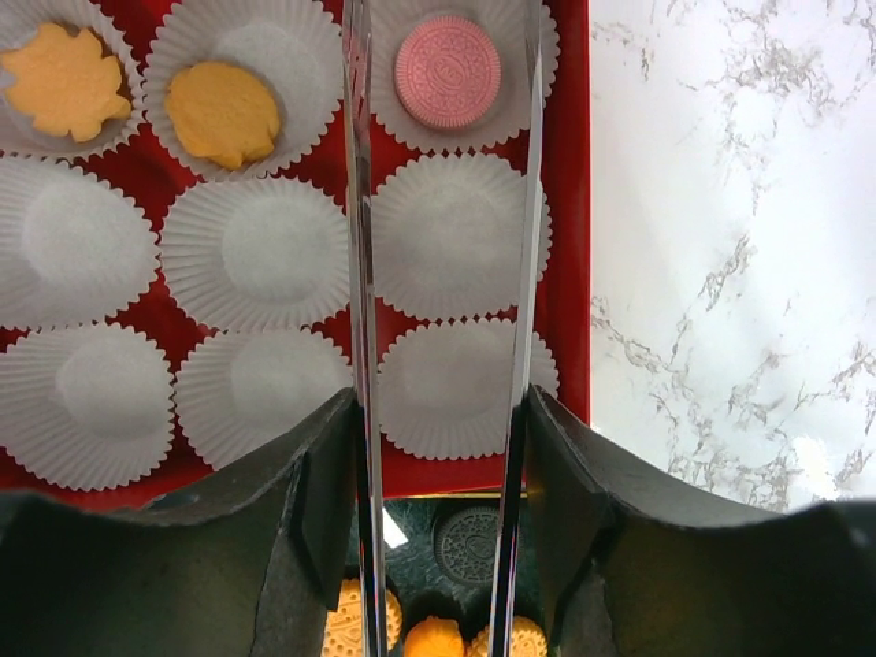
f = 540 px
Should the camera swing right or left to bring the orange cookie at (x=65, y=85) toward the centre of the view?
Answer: left
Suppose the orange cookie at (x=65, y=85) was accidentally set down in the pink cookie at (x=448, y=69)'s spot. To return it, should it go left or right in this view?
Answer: left
